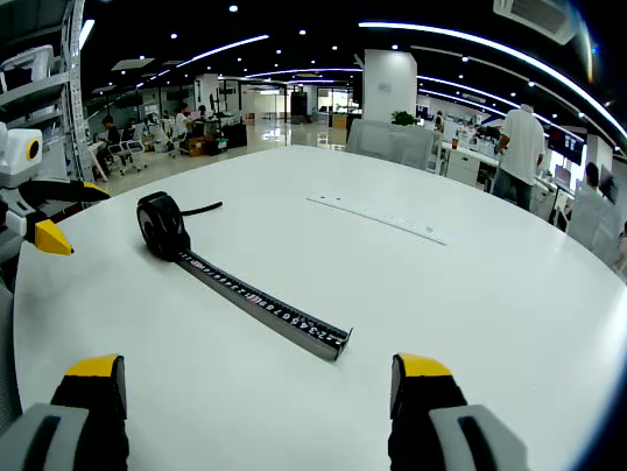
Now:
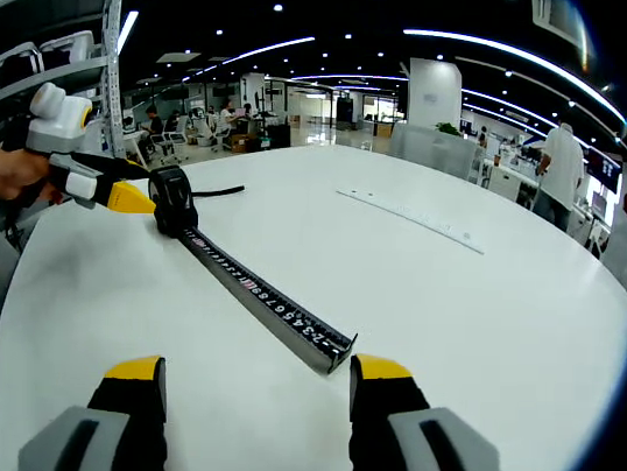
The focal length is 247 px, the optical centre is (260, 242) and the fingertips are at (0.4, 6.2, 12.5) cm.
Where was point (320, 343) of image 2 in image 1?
[324, 339]
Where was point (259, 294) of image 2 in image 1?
[266, 306]
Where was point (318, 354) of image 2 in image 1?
[325, 347]
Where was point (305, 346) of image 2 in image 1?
[313, 343]
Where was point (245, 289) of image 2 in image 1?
[252, 304]
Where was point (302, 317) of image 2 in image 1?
[306, 320]
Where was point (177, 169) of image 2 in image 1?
[165, 196]
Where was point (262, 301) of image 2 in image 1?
[270, 312]
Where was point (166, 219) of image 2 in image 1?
[161, 245]
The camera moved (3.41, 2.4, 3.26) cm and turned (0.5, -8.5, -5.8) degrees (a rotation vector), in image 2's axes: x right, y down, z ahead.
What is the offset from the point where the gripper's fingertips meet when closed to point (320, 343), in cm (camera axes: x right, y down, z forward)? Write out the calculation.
In image 1: (324, 339)
Lens distortion: small
Without the rotation = (324, 339) rotated by (-0.5, 8.5, 5.8) degrees = (354, 355)
Disparity in x = 354 − 320 = 34 px
Pixels from centre = 354 − 260 = 94 px
Depth = (focal length × move right − pixels from centre × move ahead) / disparity = (247 × 3.41 − 94 × 3.26) / 34 = (842.27 − 306.44) / 34 = 535.83 / 34 = 15.8 cm
Right of the camera ≈ 4.1 cm
Down from the camera ≈ 7.0 cm
From the fingertips = (right, down, depth) − fingertips = (4.1, 7.0, 15.8) − (0.4, 6.2, 12.5) = (3.7, 0.8, 3.3) cm
If I closed now, would that point be between the fingertips? no
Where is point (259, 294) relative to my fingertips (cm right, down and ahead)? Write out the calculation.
In image 1: (266, 306)
Lens distortion: small
Without the rotation = (266, 306) rotated by (-0.5, 8.5, 5.8) degrees = (296, 311)
Disparity in x = 296 − 259 = 37 px
Pixels from centre = 296 − 260 = 36 px
Depth = (focal length × move right − pixels from centre × move ahead) / disparity = (247 × 3.41 − 36 × 3.26) / 37 = (842.27 − 117.36) / 37 = 724.91 / 37 = 19.6 cm
Right of the camera = (x − centre x) × depth / focal length = (259 − 260) × 19.6 / 247 = -0.1 cm
Down from the camera = (y − centre y) × depth / focal length = (294 − 242) × 19.6 / 247 = 4.1 cm
From the fingertips = (right, down, depth) − fingertips = (-0.1, 4.1, 19.6) − (0.4, 6.2, 12.5) = (-0.5, -2.1, 7.1) cm
If I closed now, would that point be between the fingertips? no
